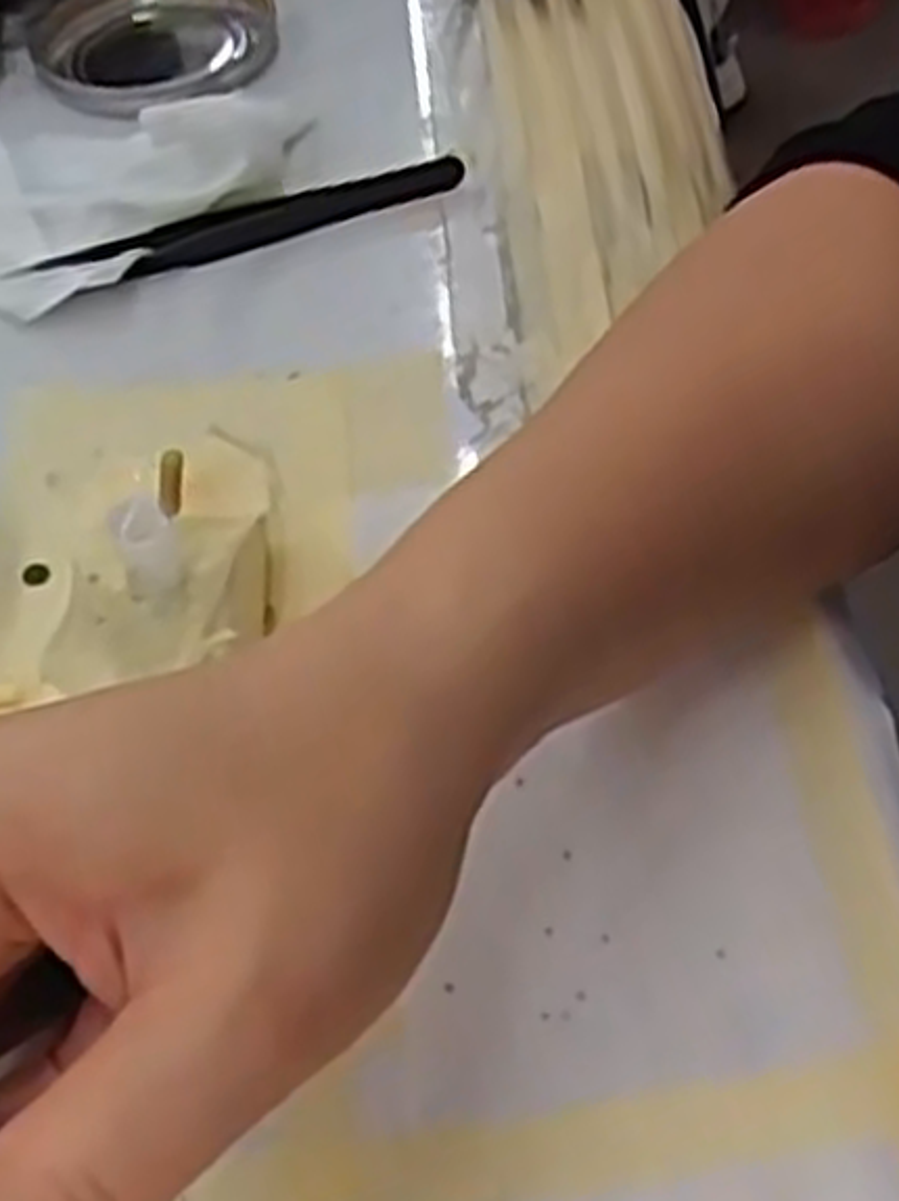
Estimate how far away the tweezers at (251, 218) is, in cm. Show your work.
Opposite edges: (42, 270), (452, 154)
True size across the view ≈ 12.1 cm
Apparent size = √((452 − 42)² + (270 − 154)²) = 426 px
Focal length ≈ 1590 px
Distance = focal length × true size ÷ apparent size = 1590 × 12.1 ÷ 426 = 45.2 cm
